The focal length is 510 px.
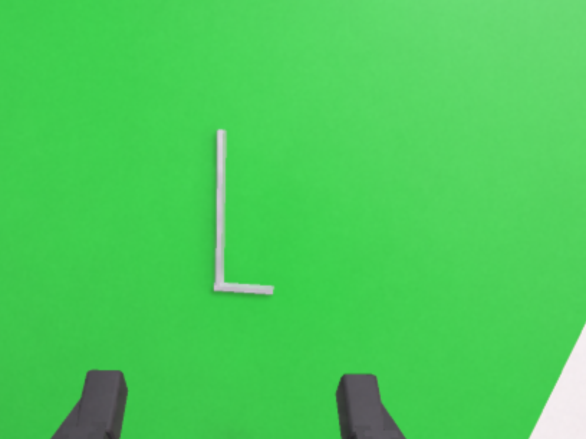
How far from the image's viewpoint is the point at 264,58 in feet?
0.620

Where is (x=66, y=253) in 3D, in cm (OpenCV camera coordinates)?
(-9.5, 1.4, 20.7)

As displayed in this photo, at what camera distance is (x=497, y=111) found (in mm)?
191

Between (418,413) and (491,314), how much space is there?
0.169 feet

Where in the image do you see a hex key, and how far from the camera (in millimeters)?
(221, 224), 199 millimeters

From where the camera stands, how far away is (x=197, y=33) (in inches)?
7.40

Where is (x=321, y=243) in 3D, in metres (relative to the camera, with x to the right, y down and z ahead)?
(0.011, 0.009, 0.203)

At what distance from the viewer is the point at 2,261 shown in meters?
0.209

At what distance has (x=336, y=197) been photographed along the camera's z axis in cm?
19.9

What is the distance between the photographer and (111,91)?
193 mm

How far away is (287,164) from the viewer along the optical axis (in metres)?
0.197

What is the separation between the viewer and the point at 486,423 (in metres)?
0.216

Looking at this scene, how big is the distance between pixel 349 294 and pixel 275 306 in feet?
0.100
